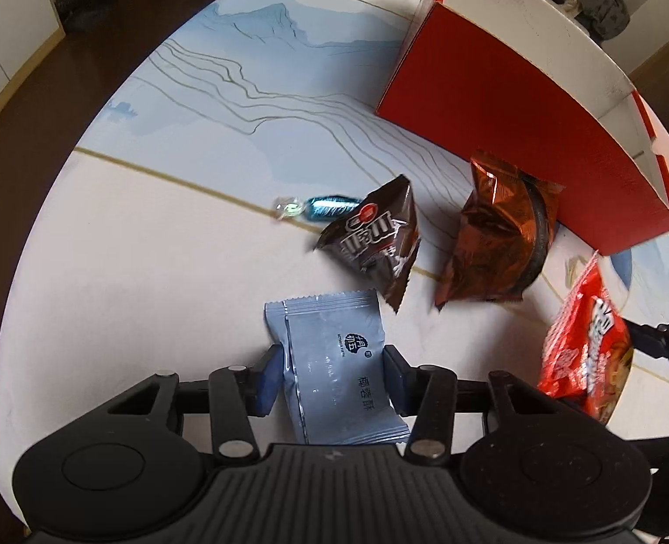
Question: The table seen at (161, 267): less than 30 cm from camera? Return a boolean.
Answer: True

Question: Seen from the camera, which is farther off, the spot at pixel (337, 245) or the pale blue packet seen at (336, 368)?
Answer: spot at pixel (337, 245)

Question: Compute the norm of the vector from the pale blue packet seen at (336, 368) to the table seen at (161, 267). Measure in centimetres. Number only.
Answer: 11.1

Question: Please tell me whether the spot at pixel (172, 134) or the spot at pixel (318, 491) is farther from the camera.
Answer: spot at pixel (172, 134)

Question: Please tell me whether the spot at pixel (225, 154) or the spot at pixel (269, 506) is farther from the camera.
Answer: spot at pixel (225, 154)

Question: Please determine how far apart the spot at pixel (269, 506) and the spot at pixel (234, 266) are. Measure in centimetres. Number only.
Answer: 14.6

Question: Find the distance between the spot at pixel (234, 266) and the camera. Measure in centimetres. Number only.
Answer: 17.7

